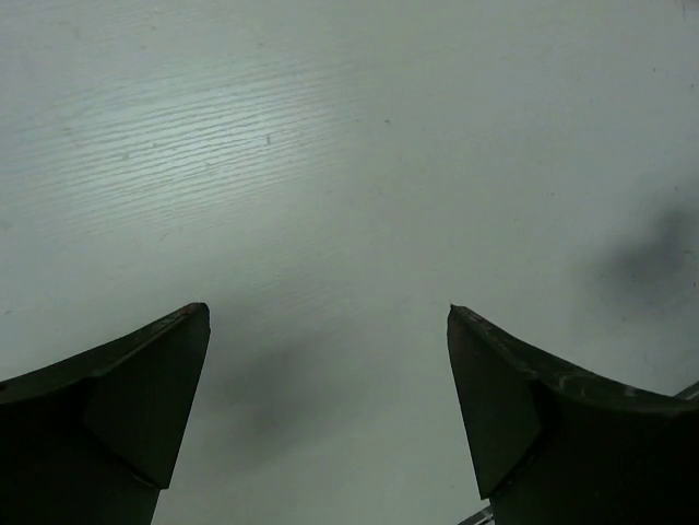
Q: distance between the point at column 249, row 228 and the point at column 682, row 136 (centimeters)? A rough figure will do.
43
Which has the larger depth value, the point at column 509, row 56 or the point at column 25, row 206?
point at column 509, row 56
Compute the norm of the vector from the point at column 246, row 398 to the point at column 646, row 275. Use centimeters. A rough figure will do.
39
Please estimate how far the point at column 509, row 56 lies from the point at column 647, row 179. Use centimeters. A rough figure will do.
19
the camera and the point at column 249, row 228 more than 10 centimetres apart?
Yes.
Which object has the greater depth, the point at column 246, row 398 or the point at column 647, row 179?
point at column 647, row 179
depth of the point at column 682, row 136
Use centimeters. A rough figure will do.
41
